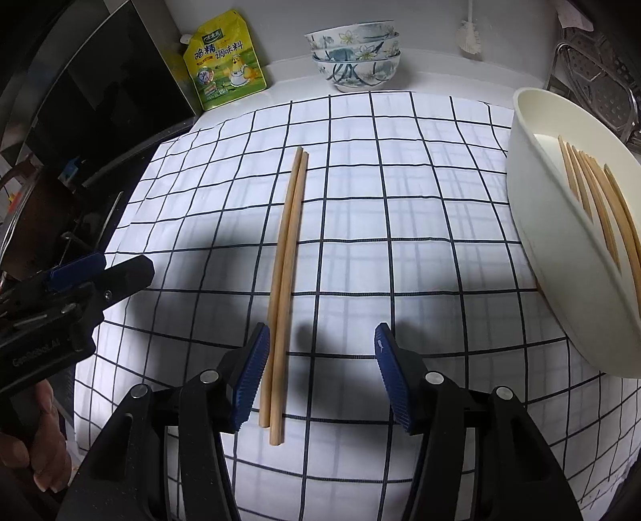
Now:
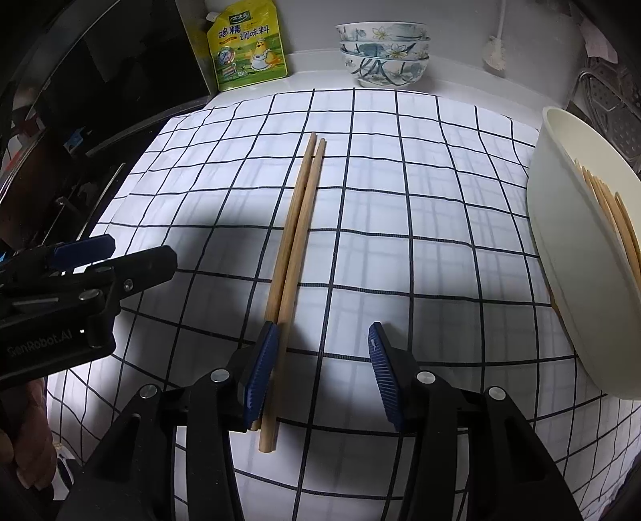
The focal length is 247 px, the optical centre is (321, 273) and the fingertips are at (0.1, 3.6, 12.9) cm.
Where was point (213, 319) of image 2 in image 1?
[220, 332]
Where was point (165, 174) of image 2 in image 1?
[162, 201]
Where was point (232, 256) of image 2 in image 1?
[230, 274]
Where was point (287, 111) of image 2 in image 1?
[268, 127]
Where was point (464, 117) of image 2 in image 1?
[440, 109]
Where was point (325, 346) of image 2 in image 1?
[316, 347]
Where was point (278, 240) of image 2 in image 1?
[270, 255]
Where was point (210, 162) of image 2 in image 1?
[202, 186]
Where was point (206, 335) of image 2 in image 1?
[216, 347]
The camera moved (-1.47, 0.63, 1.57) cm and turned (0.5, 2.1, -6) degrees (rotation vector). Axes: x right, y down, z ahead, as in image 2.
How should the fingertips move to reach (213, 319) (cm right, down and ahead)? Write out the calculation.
Same point in image 1: (220, 332)
Lens distortion: too large to triangulate
Depth ≈ 13.9 cm
Right of the camera ≈ -6.6 cm
Down from the camera ≈ 2.8 cm
Offset = (right, down, depth) - fingertips = (-6.6, 2.8, 13.9) - (0.1, 3.6, 12.9) = (-6.7, -0.8, 1.0) cm
Between the fingers? no
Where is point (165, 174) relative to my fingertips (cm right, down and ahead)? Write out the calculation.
Same point in image 1: (162, 201)
Lens distortion: too large to triangulate
Depth ≈ 21.3 cm
Right of the camera ≈ -17.0 cm
Down from the camera ≈ -10.7 cm
Offset = (right, down, depth) - fingertips = (-17.0, -10.7, 21.3) - (0.1, 3.6, 12.9) = (-17.1, -14.3, 8.4) cm
Between the fingers? no
